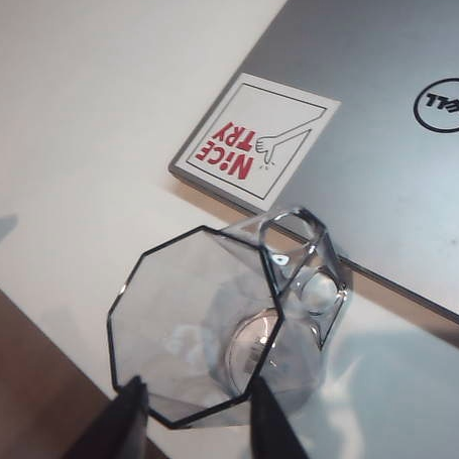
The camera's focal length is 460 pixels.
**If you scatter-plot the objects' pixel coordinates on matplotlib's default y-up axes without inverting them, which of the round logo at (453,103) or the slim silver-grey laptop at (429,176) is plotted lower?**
the round logo

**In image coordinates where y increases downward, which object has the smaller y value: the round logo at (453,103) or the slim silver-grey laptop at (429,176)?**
the round logo

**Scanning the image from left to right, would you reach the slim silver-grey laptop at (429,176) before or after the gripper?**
after

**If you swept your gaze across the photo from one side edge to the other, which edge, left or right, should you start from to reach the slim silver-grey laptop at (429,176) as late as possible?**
left

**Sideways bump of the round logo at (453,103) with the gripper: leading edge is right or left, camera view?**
right

